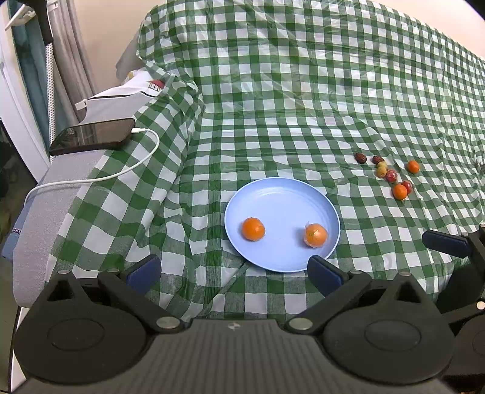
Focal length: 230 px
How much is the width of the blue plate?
Roughly 20.1 cm.
